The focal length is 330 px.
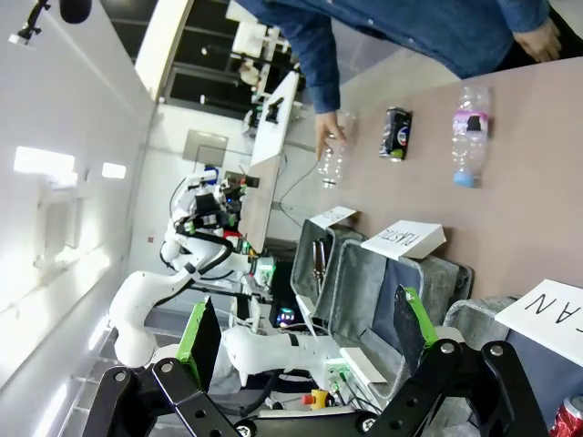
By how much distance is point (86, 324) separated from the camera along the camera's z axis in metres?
3.24

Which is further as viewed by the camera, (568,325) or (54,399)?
(54,399)

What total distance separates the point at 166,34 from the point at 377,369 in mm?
4745

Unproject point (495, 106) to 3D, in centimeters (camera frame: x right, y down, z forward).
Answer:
(31.2, -18.7, 42.9)

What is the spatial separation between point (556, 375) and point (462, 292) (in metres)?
0.20

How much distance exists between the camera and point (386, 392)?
49.2 cm

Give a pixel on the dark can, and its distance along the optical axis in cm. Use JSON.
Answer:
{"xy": [396, 134], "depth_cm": 65.2}

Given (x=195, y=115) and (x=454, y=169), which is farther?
(x=195, y=115)

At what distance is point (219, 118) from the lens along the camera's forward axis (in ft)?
15.12

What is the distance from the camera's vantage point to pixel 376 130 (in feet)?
2.66

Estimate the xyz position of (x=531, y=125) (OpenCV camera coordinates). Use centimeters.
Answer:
(32.5, -13.8, 35.9)

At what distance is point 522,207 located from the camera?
0.37 m

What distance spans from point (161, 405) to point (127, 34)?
15.971 ft

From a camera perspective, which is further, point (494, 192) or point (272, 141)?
point (272, 141)

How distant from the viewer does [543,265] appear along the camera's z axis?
322mm

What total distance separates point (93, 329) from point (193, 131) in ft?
10.13

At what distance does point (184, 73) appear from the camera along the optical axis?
4240 millimetres

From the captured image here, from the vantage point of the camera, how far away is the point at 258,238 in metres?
1.87
